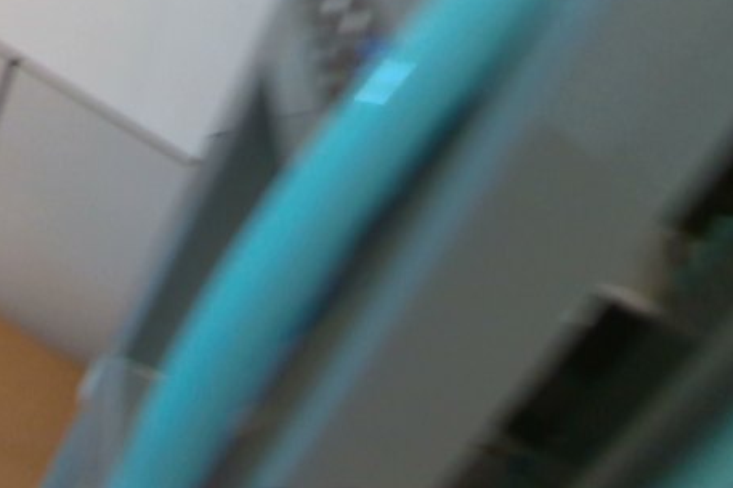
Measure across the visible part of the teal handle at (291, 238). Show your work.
Real span ≈ 2.6 cm
Edge pixels: (254, 212), (340, 274)
Span in pixels = √((340 - 254)² + (274 - 212)²) = 106 px
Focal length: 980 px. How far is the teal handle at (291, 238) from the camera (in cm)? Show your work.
Distance from the camera = focal length · real span / span in pixels = 980 · 2.6 / 106 = 24.0 cm
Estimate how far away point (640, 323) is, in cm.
41.1
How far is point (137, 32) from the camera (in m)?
0.609
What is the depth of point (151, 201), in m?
0.660
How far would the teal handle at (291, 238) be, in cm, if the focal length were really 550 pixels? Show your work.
Distance from the camera = focal length · real span / span in pixels = 550 · 2.6 / 106 = 13.5 cm
